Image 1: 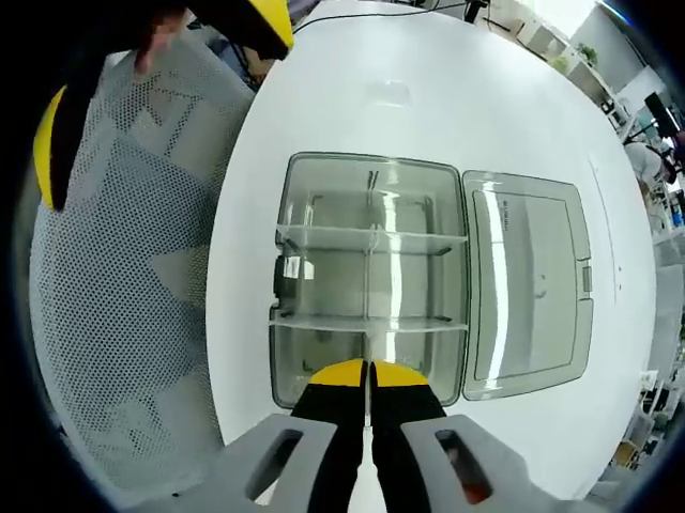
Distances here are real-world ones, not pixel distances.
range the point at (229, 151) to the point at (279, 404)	24 cm.
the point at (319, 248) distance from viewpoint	17 cm.
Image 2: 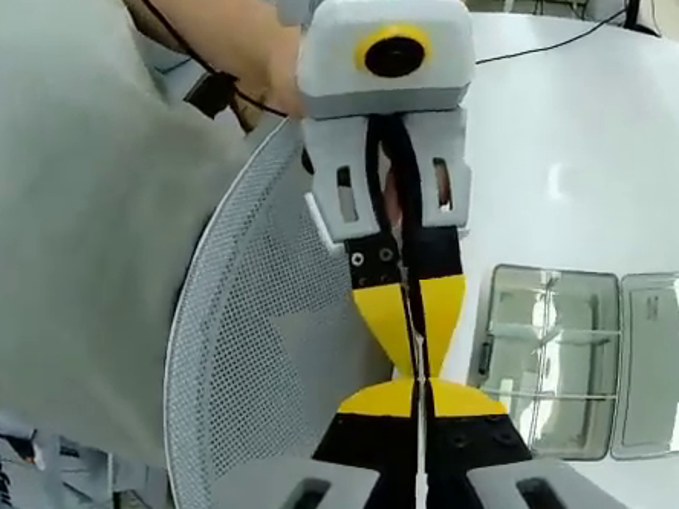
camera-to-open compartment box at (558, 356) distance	23 cm.
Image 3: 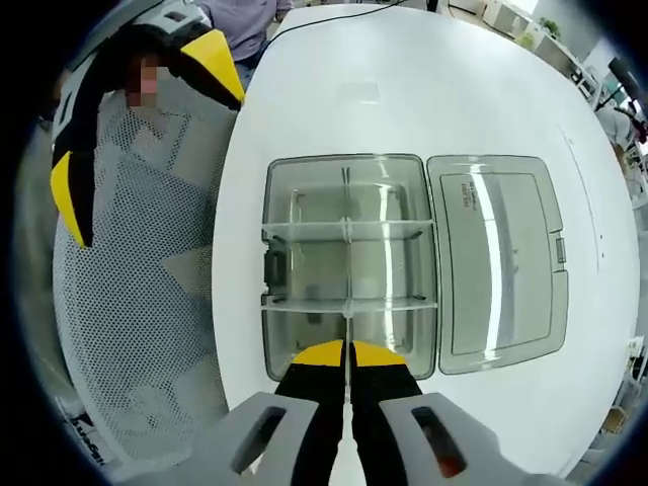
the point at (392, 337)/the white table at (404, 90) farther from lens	The white table at (404, 90).
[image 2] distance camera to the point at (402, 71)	11 cm.
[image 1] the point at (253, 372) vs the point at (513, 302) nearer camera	The point at (513, 302).
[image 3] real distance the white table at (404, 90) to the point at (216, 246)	29 cm.
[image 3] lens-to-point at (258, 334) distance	17 cm.
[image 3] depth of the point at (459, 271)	14 cm.
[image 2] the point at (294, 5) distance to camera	10 cm.
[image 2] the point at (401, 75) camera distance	11 cm.
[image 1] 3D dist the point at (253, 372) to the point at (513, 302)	21 cm.
